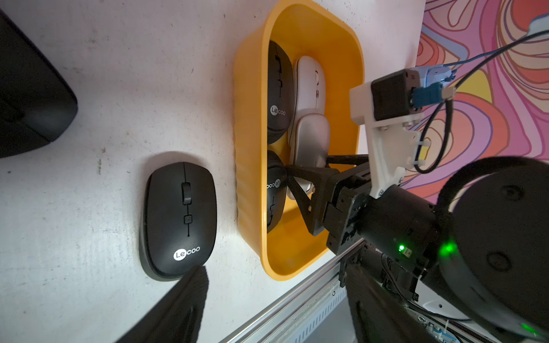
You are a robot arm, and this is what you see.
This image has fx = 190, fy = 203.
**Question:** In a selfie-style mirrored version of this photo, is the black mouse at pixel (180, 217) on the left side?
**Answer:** No.

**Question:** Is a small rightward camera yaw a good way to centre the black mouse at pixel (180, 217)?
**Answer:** No.

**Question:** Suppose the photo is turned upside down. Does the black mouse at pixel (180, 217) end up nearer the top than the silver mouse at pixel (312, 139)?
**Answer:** Yes.

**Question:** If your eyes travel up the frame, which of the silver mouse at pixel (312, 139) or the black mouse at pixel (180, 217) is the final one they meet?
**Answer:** The silver mouse.

